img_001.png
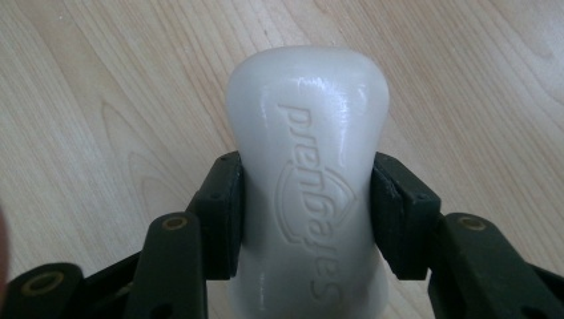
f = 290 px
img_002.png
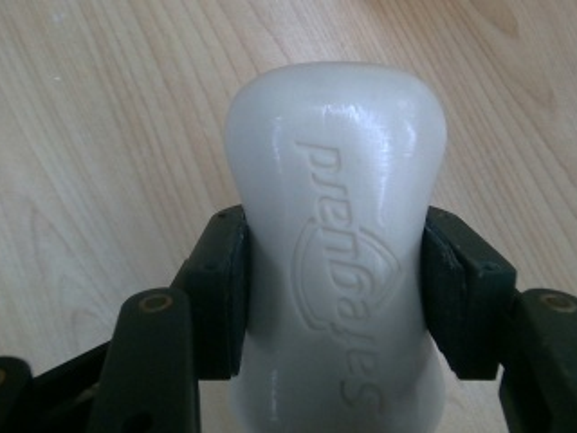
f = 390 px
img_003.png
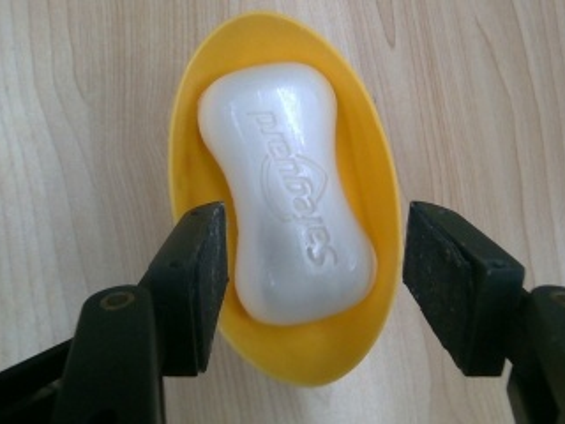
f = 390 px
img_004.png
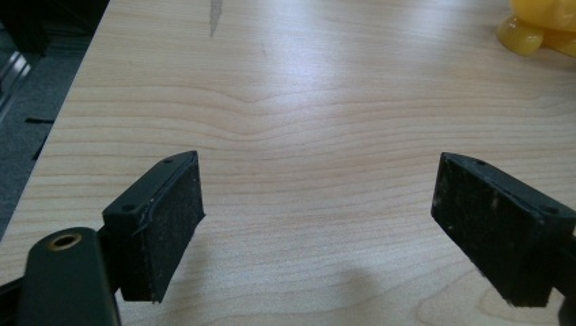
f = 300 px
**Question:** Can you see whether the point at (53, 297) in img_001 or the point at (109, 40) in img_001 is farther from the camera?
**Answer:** the point at (109, 40) in img_001

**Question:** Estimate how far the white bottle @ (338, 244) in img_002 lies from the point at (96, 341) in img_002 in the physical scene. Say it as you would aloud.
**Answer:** fourteen centimetres

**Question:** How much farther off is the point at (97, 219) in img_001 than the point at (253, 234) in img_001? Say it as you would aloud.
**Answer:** seven centimetres

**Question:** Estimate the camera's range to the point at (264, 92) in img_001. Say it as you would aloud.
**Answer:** eight centimetres

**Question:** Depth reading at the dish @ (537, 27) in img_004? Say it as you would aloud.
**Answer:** twenty-eight centimetres

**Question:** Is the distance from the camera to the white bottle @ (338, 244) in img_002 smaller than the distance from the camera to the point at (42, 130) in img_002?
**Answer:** yes

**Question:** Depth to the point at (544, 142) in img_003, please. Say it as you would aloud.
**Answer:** nineteen centimetres

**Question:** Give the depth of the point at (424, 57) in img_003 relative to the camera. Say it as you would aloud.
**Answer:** nineteen centimetres

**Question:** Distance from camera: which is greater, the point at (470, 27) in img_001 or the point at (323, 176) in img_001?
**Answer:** the point at (470, 27) in img_001

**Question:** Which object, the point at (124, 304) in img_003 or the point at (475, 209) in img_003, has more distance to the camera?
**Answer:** the point at (475, 209) in img_003

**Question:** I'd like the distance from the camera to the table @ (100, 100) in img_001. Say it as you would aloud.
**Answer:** fifteen centimetres

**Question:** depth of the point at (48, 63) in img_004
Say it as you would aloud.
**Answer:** one hundred twenty-three centimetres

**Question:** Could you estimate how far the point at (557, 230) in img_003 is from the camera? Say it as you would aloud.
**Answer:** nineteen centimetres

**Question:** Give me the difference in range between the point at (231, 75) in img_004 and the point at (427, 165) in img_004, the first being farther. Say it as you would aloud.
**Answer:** three centimetres

